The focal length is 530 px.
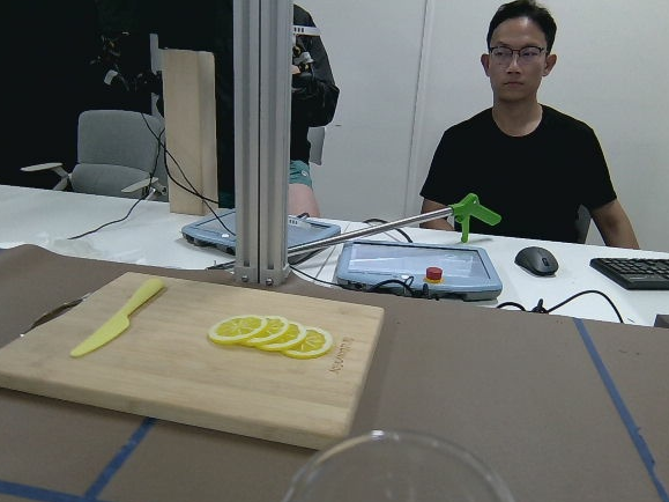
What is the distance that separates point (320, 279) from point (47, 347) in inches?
22.43

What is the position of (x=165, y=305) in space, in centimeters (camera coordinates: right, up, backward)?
(-18.7, -6.1, -59.6)

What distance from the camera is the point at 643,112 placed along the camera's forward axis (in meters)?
2.32

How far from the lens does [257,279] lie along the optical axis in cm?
69.1

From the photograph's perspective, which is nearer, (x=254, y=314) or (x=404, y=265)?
(x=254, y=314)

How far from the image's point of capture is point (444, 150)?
1658 millimetres

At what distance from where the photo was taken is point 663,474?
1.316 feet

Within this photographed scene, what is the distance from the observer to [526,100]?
1.52 meters

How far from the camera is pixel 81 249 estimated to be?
916 mm

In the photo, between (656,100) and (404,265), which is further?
(656,100)

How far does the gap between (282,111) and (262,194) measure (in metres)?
0.10

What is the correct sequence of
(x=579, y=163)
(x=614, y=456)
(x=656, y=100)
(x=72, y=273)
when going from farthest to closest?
(x=656, y=100) → (x=579, y=163) → (x=72, y=273) → (x=614, y=456)

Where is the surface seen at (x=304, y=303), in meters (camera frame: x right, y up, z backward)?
(-0.035, -0.061, -0.622)

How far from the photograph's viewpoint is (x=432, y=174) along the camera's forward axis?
66.42 inches

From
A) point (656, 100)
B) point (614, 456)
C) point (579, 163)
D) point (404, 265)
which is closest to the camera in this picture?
point (614, 456)

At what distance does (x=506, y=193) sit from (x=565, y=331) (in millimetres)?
1017

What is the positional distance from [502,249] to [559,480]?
2.950 ft

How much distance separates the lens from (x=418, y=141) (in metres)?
2.52

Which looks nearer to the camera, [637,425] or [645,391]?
[637,425]

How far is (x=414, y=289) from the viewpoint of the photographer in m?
0.92

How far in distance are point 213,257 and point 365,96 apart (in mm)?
1639

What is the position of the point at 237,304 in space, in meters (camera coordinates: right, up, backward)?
(-0.110, -0.061, -0.609)

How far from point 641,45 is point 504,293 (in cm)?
185.5
